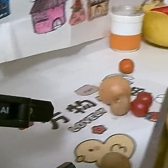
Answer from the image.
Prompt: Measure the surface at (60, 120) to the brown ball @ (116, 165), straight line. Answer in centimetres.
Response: 12.6 centimetres

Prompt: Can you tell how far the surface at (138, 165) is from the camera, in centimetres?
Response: 22.3 centimetres

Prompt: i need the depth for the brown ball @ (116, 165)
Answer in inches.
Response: 8.0 inches

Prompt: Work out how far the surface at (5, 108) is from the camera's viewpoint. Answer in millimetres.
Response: 156 millimetres

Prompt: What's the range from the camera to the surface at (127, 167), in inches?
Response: 8.0 inches

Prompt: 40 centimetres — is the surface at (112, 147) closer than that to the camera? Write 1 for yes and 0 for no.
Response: 1

